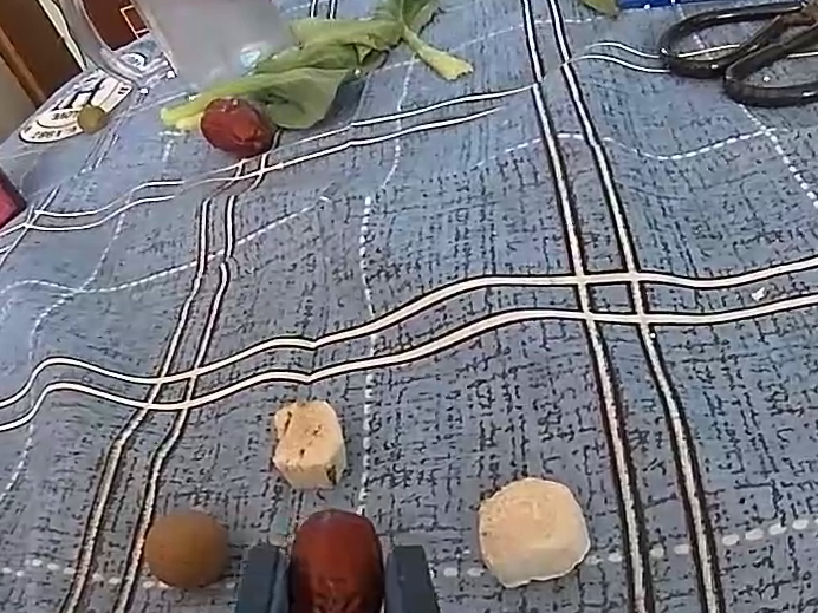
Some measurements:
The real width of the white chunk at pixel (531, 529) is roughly 24 mm.
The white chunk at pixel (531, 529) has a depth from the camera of 153 mm.
